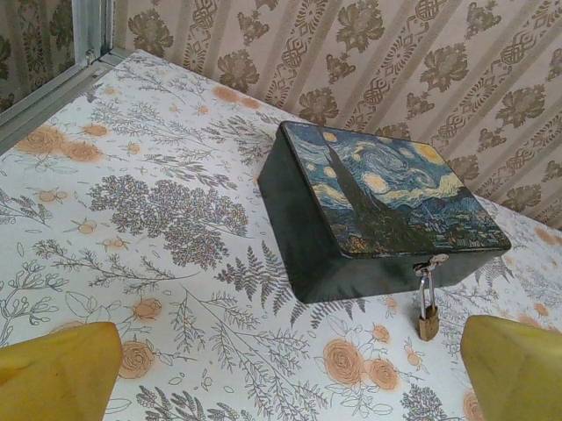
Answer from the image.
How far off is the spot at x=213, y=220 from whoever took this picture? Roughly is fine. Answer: about 357 mm
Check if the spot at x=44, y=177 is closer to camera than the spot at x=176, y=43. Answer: yes
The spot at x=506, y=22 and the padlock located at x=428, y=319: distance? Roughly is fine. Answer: about 410 mm
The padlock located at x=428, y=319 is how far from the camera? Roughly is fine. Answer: about 345 mm
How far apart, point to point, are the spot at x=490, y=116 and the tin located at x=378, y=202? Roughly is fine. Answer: about 345 mm
